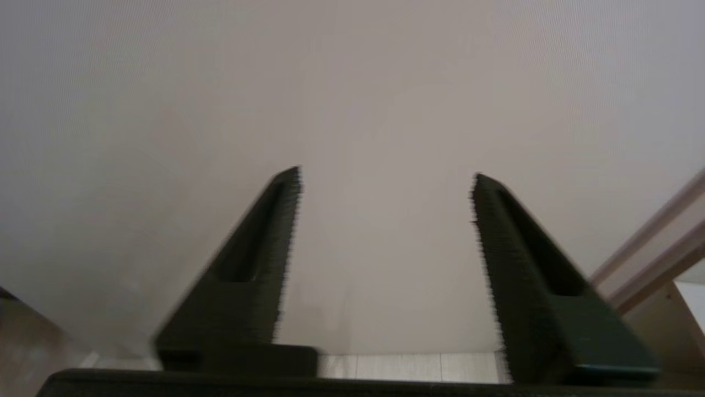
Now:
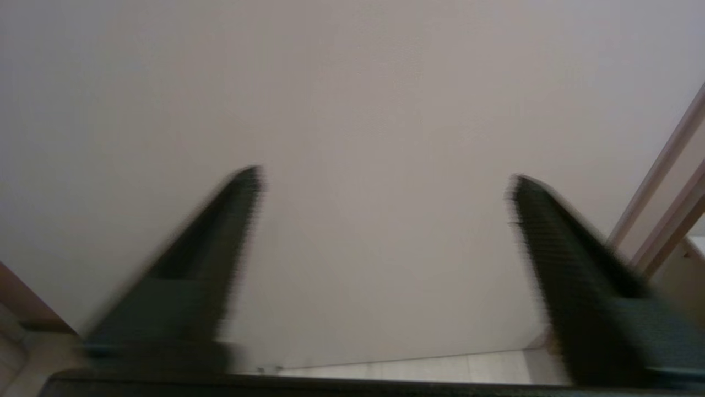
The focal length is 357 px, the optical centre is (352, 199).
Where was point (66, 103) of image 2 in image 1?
[20, 112]
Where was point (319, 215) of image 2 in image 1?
[307, 235]
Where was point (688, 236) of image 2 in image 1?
[676, 281]
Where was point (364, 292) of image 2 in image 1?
[347, 300]
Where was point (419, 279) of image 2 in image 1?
[404, 293]
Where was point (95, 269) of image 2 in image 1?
[64, 266]
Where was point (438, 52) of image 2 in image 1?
[455, 95]
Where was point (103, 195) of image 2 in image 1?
[70, 203]
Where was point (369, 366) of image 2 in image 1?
[345, 357]
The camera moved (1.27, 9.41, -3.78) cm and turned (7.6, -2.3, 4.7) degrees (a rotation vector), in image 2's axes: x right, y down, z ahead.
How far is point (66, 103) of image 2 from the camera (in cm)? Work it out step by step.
Same point in image 1: (20, 112)
Lens distortion: small
Without the rotation = (20, 112) rotated by (-7.6, 2.3, -4.7) degrees = (47, 188)
Disparity in y = 188 - 103 = 85 px
Pixels from centre = 188 - 199 = -11 px
Depth = (focal length * move down - pixels from centre * move ahead) / disparity = (357 * 9.41 - (-11) * (-3.78)) / 85 = (3359.37 - 41.58) / 85 = 3317.79 / 85 = 39.0 cm
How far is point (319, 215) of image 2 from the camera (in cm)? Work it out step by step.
Same point in image 1: (307, 235)
Lens distortion: small
Without the rotation = (307, 235) rotated by (-7.6, 2.3, -4.7) degrees = (326, 287)
Disparity in y = 287 - 215 = 72 px
Pixels from centre = 287 - 199 = 88 px
Depth = (focal length * move down - pixels from centre * move ahead) / disparity = (357 * 9.41 - 88 * (-3.78)) / 72 = (3359.37 - (-332.64)) / 72 = 3692.01 / 72 = 51.3 cm
